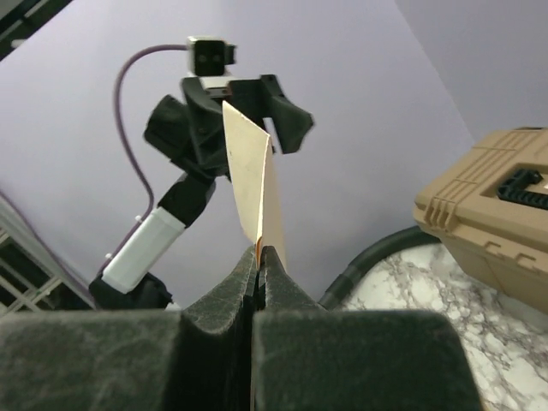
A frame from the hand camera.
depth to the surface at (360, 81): 33in
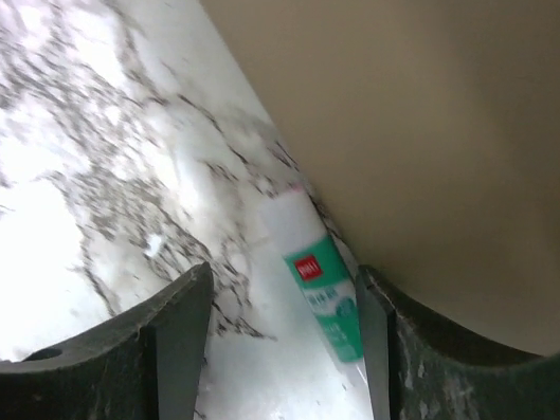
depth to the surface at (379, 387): 4in
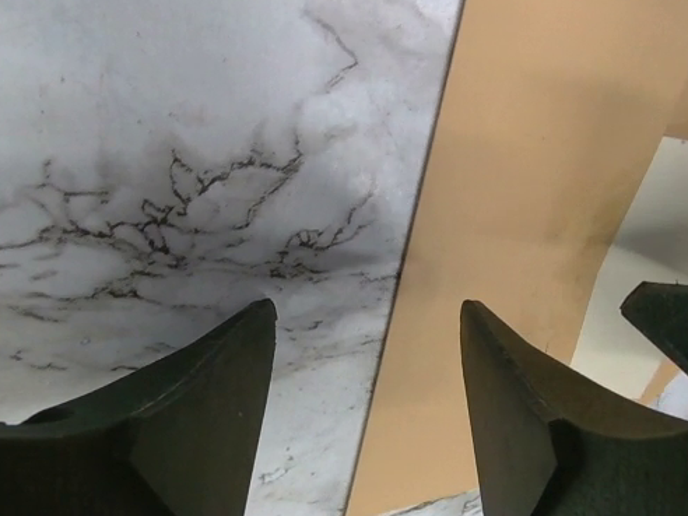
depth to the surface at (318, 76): 5in
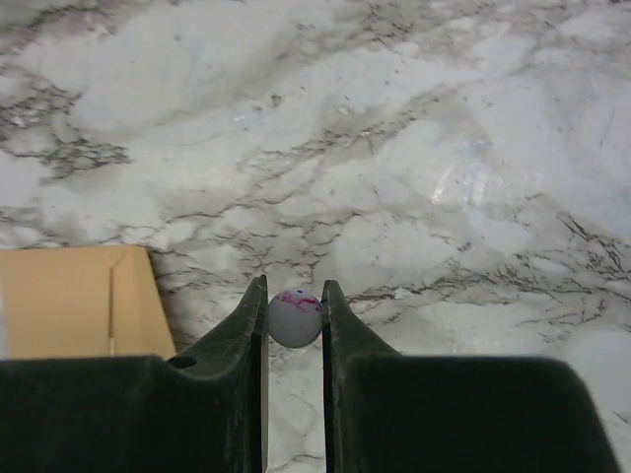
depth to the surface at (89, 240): 10in
